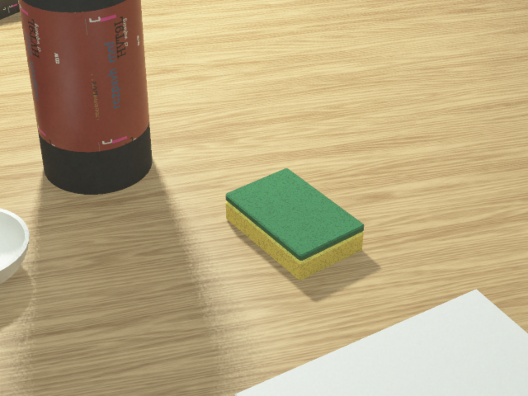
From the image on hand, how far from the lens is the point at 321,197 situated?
2.409ft

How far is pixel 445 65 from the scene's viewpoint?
952mm

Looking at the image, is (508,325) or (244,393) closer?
(244,393)

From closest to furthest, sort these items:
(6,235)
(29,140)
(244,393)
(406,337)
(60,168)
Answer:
(244,393) < (406,337) < (6,235) < (60,168) < (29,140)

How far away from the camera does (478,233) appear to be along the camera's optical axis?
74.1cm

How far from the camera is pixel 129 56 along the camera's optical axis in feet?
2.39

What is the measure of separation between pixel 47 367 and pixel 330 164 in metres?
0.30

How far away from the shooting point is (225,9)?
1.05 meters

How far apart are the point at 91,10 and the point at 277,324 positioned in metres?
0.25

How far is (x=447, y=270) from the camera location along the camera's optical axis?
0.71 m

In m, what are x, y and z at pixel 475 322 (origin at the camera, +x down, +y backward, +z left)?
(0.070, -0.560, -0.119)

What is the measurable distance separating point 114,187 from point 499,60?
410 mm

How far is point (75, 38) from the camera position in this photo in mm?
697

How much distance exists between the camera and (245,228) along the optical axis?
0.73 m

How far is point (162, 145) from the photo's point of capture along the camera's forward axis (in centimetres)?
83.5

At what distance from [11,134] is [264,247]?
0.27 metres

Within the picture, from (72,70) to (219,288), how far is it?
189 millimetres

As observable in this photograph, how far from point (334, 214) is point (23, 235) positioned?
221 millimetres

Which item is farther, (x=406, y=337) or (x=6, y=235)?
(x=6, y=235)

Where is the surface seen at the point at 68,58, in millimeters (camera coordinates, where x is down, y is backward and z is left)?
(-99, -707, 139)

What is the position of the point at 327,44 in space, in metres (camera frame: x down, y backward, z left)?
(-0.153, -0.986, -0.063)

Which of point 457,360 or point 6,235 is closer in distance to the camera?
point 457,360

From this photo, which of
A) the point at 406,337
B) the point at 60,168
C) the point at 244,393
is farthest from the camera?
the point at 60,168
